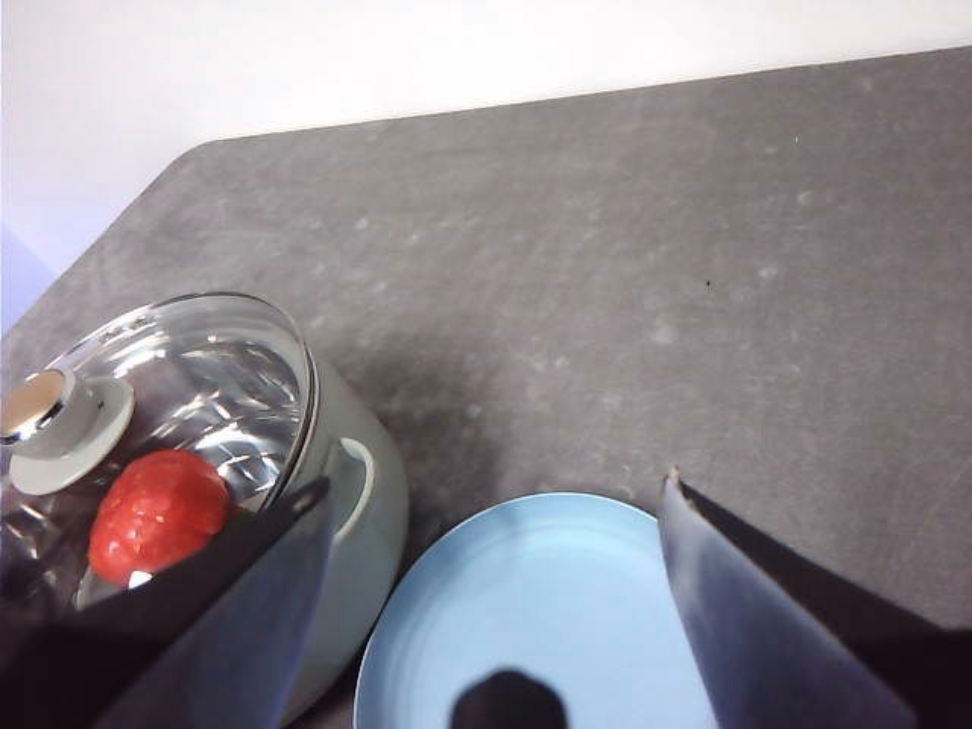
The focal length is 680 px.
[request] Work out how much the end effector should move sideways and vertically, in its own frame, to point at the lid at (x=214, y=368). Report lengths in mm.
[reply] The in-plane displacement from the gripper axis to the lid at (x=214, y=368) amounts to 186 mm to the left and 95 mm down.
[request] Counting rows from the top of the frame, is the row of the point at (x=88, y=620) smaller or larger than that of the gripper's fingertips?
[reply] The row number is larger for the point at (x=88, y=620).
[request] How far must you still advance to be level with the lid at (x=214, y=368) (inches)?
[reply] Estimated 12.1 in.
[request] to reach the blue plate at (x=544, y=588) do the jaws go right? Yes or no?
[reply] yes
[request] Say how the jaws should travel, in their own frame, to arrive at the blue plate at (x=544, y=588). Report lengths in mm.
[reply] Shift 27 mm to the right, 188 mm down and 201 mm forward.
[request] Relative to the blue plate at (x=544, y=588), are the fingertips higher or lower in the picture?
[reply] The fingertips are higher in the picture.
